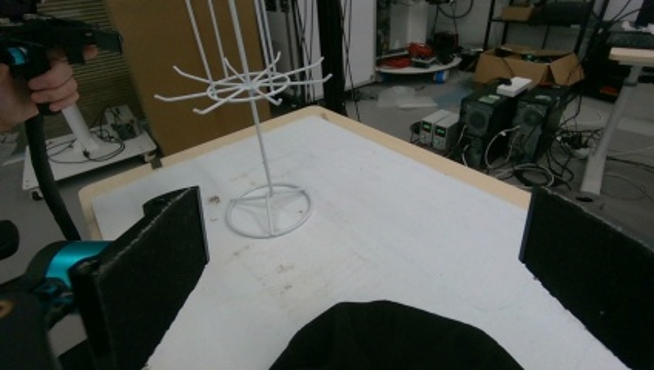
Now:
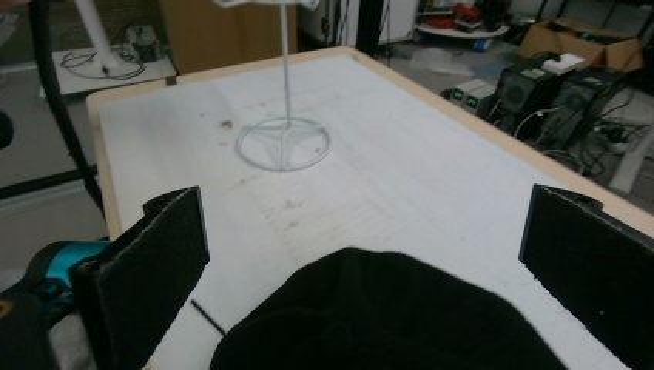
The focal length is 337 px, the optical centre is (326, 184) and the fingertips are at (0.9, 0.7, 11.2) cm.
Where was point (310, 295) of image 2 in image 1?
[311, 354]
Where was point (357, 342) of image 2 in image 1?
out of view
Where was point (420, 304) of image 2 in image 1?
[407, 346]
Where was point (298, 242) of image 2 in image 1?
[294, 304]
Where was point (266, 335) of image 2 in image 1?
out of view
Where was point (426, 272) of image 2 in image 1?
[410, 314]
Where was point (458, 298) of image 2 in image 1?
[440, 334]
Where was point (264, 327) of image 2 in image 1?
out of view
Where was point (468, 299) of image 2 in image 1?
[447, 334]
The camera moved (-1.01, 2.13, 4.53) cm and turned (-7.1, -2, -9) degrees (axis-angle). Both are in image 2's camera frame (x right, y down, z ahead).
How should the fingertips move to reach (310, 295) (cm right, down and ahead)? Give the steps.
Same point in image 1: (311, 354)
Lens distortion: small
With the camera's turn undone = (311, 354) rotated by (7.1, 2, 9) degrees = (301, 301)
Parallax in x = 301 - 310 = -9 px, too small to triangulate
Depth by eye: about 24.6 cm
Right of the camera = (x - centre x) * depth / focal length = (310 - 326) * 24.6 / 337 = -1.2 cm
Down from the camera = (y - centre y) * depth / focal length = (295 - 184) * 24.6 / 337 = 8.1 cm
From the fingertips = (right, down, depth) - fingertips = (-1.2, 8.1, 24.6) - (0.9, 0.7, 11.2) = (-2.1, 7.4, 13.4) cm
Between the fingers? no
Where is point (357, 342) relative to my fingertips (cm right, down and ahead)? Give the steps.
Same point in image 1: out of view, so can't triangulate
Depth by eye: about 18.0 cm
Right of the camera = (x - centre x) * depth / focal length = (357 - 326) * 18.0 / 337 = 1.7 cm
Down from the camera = (y - centre y) * depth / focal length = (342 - 184) * 18.0 / 337 = 8.4 cm
From the fingertips = (right, down, depth) - fingertips = (1.7, 8.4, 18.0) - (0.9, 0.7, 11.2) = (0.8, 7.7, 6.8) cm
Between the fingers? no
